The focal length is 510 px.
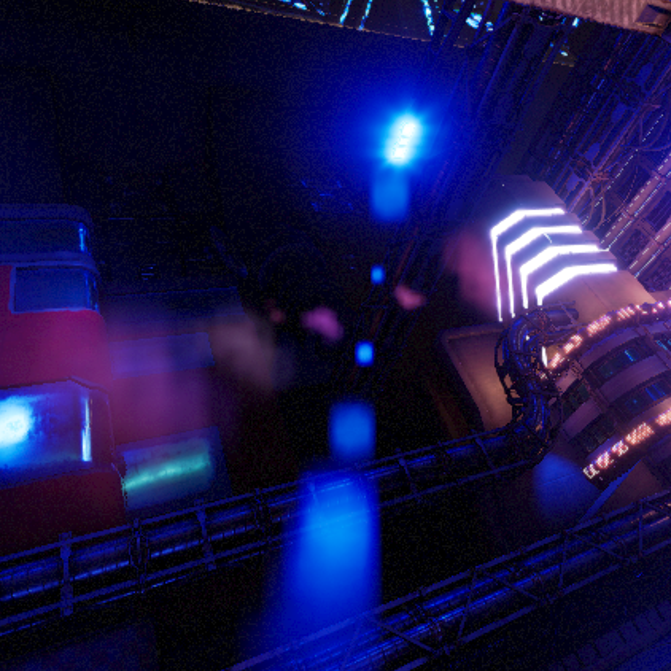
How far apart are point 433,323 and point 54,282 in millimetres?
46703

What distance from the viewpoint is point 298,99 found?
220 ft

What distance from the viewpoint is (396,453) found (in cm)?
2671

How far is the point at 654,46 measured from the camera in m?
42.6

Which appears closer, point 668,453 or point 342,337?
point 668,453

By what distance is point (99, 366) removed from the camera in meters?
29.0

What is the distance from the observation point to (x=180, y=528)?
22.5 meters

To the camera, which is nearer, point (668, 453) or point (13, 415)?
point (13, 415)

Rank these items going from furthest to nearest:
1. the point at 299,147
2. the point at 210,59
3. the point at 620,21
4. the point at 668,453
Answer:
the point at 299,147
the point at 210,59
the point at 668,453
the point at 620,21

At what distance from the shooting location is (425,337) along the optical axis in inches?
2748

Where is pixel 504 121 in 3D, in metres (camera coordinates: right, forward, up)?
(6.99, 19.89, 8.80)

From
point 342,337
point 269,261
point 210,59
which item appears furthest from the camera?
point 210,59

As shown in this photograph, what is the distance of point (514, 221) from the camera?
4476 cm

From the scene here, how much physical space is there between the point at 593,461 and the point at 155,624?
29.9 metres

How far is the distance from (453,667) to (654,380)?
2452 centimetres

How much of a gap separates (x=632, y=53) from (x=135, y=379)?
5250 centimetres

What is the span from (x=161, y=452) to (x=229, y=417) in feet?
16.2

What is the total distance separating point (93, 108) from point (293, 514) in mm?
56716

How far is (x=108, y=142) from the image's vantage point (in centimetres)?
6410

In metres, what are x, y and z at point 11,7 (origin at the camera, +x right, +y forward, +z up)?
(-32.81, 52.83, 33.76)

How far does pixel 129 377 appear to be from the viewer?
37.4 meters

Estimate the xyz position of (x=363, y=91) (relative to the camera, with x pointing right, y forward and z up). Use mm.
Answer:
(4120, 69125, 34278)

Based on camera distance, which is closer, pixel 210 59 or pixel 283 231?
pixel 283 231
